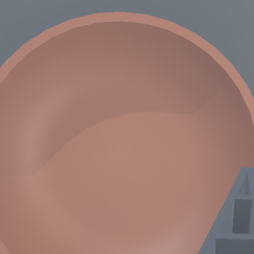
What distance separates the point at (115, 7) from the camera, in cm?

18.8

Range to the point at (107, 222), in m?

0.177

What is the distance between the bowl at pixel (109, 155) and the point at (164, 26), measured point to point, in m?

0.047

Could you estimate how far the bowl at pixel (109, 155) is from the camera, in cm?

17.9

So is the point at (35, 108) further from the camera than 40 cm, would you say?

No.

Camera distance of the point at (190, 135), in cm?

18.0

